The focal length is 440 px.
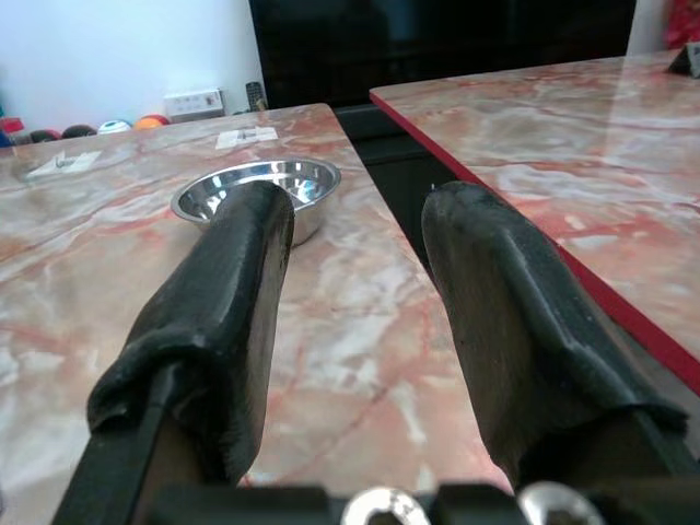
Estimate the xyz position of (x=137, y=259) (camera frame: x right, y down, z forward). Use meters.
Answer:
(-0.190, 0.006, 0.408)

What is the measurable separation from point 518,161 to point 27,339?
1.594 ft

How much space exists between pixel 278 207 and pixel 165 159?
26.85 inches

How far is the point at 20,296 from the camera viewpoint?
0.37 metres

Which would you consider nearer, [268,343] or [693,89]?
[268,343]

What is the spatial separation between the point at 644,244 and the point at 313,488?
35.8 centimetres

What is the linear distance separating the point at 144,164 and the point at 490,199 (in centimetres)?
70.4

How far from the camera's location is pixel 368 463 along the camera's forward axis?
0.21 m

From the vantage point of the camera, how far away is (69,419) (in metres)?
0.25

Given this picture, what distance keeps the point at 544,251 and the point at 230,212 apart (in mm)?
52

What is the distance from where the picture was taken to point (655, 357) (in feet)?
0.85

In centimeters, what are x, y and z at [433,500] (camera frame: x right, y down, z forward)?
(1.1, 3.0, 5.3)

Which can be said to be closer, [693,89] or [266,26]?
[693,89]

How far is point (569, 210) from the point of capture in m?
0.38

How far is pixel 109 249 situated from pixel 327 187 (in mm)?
222

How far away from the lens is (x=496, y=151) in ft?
1.75

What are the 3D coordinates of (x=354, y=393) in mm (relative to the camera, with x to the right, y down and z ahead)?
(6, 77, 244)

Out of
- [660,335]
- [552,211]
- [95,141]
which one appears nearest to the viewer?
[660,335]

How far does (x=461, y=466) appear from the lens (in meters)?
0.20

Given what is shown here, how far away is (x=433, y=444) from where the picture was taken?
0.694 feet

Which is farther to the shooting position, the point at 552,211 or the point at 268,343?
the point at 552,211

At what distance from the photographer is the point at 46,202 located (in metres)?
0.57

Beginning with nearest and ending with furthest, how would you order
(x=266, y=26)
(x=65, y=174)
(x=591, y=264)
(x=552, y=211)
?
(x=591, y=264) < (x=552, y=211) < (x=65, y=174) < (x=266, y=26)
